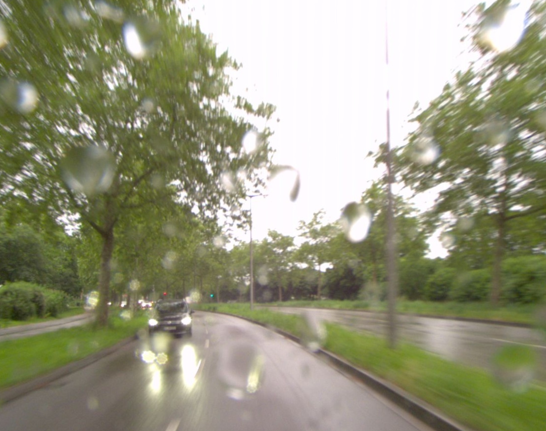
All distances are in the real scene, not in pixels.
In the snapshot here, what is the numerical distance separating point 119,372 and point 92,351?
123 inches

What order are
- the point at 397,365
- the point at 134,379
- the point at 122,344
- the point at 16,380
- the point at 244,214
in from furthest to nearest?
1. the point at 244,214
2. the point at 122,344
3. the point at 134,379
4. the point at 16,380
5. the point at 397,365

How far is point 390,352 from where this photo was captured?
862 centimetres

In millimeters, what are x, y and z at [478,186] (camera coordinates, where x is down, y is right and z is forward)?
(-1246, 9759, 22643)

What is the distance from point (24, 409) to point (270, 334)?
11753 mm

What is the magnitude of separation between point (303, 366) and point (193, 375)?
2.40 meters

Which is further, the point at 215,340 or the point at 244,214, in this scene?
the point at 244,214

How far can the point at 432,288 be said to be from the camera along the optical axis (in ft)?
139

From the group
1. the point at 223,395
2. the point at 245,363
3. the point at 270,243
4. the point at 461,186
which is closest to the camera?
the point at 223,395

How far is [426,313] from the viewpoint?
2595 cm

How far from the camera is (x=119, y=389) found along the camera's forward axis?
816 centimetres

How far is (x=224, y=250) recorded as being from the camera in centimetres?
6727

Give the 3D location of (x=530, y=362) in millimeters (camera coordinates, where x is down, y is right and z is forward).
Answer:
(3041, 5316, 9168)

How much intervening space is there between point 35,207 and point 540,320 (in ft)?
73.7

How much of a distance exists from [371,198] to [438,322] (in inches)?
947

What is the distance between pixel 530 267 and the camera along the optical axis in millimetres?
31862

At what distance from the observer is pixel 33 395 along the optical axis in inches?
311

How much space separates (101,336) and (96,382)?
29.8 ft

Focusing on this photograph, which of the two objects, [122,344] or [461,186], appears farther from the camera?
[461,186]

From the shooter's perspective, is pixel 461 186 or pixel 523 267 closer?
pixel 461 186

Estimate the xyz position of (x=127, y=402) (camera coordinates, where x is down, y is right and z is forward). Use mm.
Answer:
(3117, -2460, 7053)

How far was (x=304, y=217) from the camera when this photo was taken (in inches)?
2232

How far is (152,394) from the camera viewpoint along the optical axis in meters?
7.60
